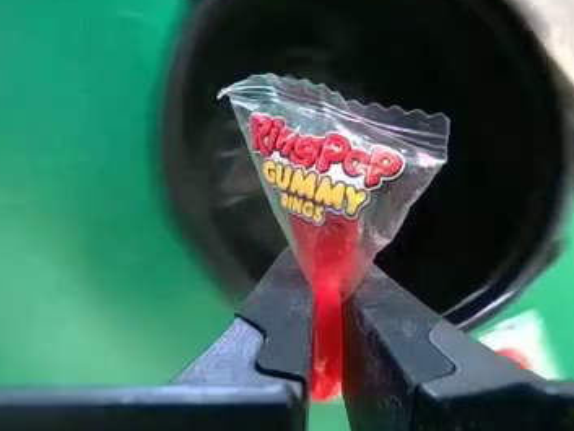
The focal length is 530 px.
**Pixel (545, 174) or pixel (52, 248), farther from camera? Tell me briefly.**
Pixel (52, 248), it's more distant.

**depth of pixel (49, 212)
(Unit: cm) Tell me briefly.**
Somewhere near 26.3 centimetres.

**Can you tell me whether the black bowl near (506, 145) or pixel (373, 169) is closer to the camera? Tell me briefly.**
Going with pixel (373, 169).

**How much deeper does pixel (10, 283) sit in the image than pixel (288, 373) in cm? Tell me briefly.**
Depth difference is 19.5 centimetres.

